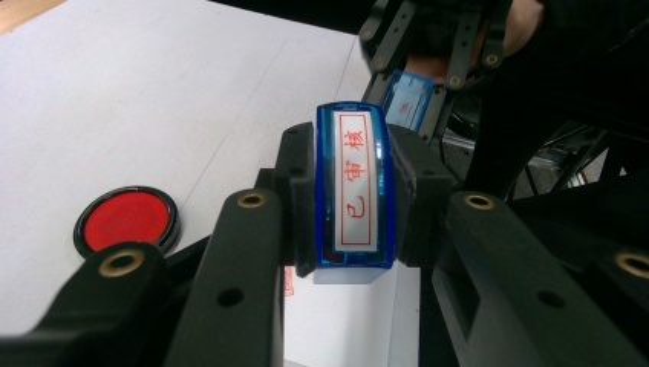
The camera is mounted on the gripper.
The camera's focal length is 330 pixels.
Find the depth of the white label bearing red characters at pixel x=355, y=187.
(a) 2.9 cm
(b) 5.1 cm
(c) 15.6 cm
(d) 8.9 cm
d
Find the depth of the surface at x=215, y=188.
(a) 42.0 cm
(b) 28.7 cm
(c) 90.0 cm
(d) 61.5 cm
b
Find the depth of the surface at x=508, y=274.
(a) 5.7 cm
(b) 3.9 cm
a
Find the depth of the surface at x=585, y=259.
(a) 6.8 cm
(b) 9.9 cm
a
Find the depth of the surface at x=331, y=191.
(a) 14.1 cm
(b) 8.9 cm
b
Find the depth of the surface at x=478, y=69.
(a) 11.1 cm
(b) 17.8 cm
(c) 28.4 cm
b
